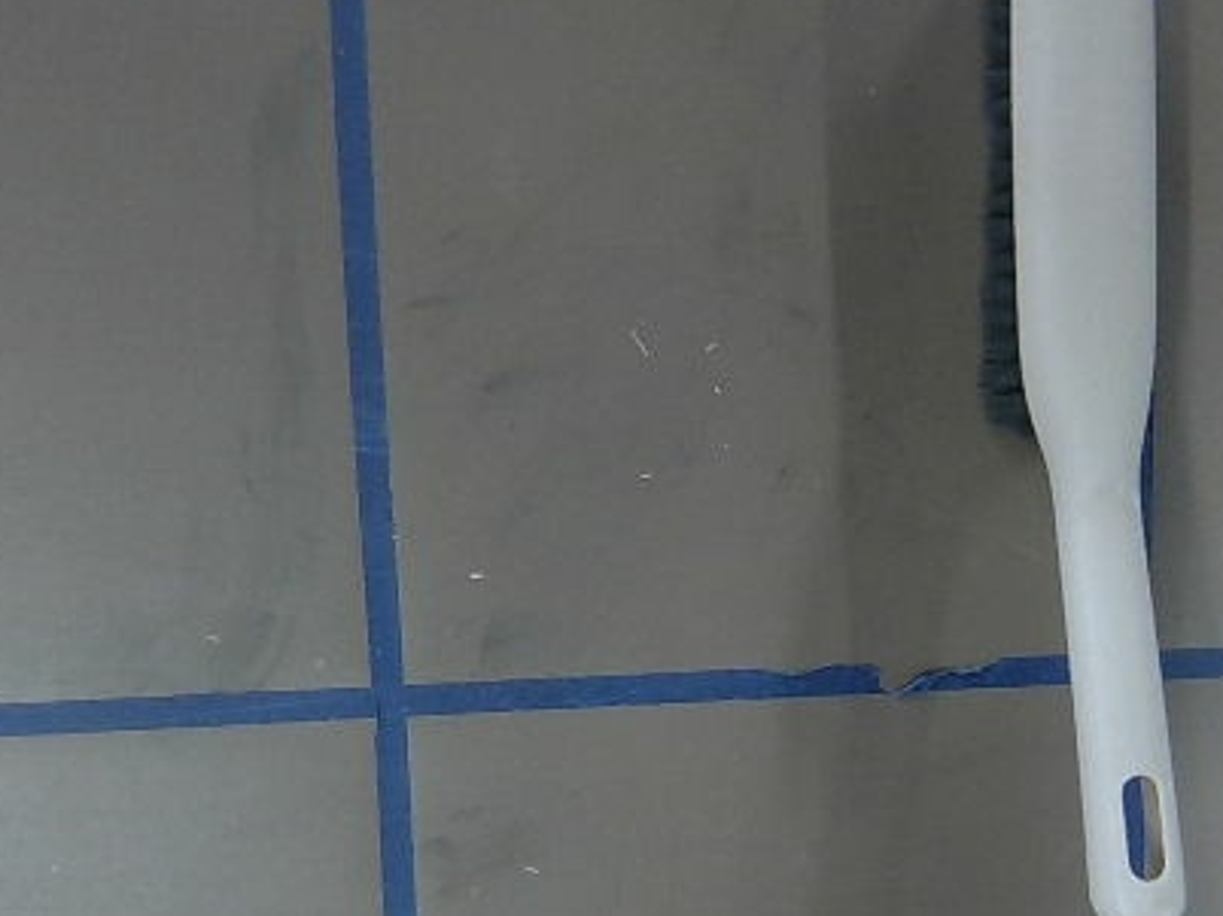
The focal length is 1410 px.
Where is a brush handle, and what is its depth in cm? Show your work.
Pixel: (1099, 527)
Endpoints: (1076, 715), (1164, 707)
Span in pixels = sqrt((1164 - 1076)^2 + (715 - 707)^2) = 88 px
True span: about 2.3 cm
Distance from the camera = focal length * true span / span in pixels = 1410 * 2.3 / 88 = 36.9 cm
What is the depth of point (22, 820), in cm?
42.5
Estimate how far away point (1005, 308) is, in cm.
43.3
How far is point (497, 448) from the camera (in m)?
0.424
